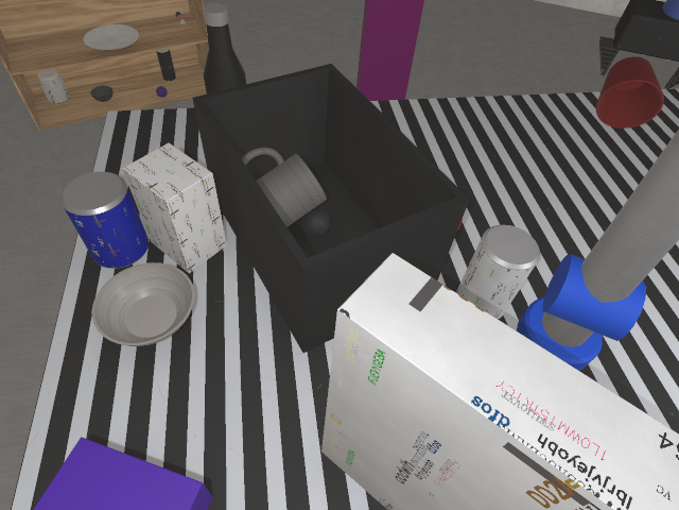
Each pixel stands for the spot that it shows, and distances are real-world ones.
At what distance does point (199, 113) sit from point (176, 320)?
0.841ft

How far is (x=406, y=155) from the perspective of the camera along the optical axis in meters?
0.551

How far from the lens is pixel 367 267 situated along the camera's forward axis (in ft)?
1.587

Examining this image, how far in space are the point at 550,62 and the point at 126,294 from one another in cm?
236.7

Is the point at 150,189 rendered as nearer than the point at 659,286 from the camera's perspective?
Yes

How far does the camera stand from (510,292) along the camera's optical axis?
1.776ft

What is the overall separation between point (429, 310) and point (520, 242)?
302 mm

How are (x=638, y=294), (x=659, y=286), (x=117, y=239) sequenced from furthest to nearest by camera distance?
(x=659, y=286) → (x=117, y=239) → (x=638, y=294)

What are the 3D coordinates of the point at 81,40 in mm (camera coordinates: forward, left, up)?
(1694, 949, 785)

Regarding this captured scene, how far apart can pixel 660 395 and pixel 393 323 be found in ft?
1.553

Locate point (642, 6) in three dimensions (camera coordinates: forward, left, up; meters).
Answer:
(0.645, -0.424, 0.347)

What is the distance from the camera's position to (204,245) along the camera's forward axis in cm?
60.8

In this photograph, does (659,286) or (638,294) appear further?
(659,286)

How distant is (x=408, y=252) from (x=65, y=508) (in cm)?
39.3

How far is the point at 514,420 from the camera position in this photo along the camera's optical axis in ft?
0.755

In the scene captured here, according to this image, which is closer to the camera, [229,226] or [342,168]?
[229,226]

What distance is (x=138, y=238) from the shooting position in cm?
60.2

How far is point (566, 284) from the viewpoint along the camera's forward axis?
0.482 meters

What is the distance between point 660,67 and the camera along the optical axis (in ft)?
7.592

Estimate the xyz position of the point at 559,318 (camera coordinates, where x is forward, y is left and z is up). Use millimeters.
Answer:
(525, -251, -72)

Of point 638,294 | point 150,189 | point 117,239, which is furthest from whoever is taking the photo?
point 117,239

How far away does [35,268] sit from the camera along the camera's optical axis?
4.379ft

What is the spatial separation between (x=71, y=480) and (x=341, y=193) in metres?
0.496
